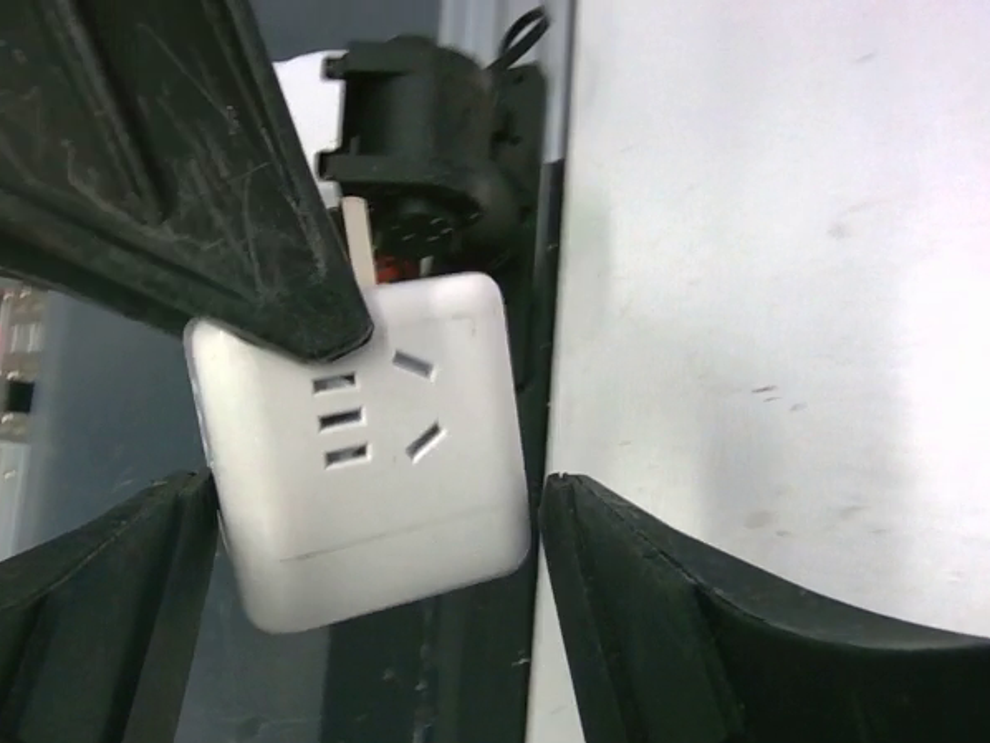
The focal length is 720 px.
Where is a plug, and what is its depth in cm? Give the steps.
Location: (361, 445)
Endpoints: (203, 438), (512, 377)
Size in the image = √((512 − 203)² + (438 − 377)²) = 315 px
Physical size ≈ 5.5 cm
Depth = focal length × physical size / size in the image = 720 × 5.5 / 315 = 12.6 cm
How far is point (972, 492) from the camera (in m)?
0.300
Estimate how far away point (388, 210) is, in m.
0.329
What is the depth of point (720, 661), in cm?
7.0
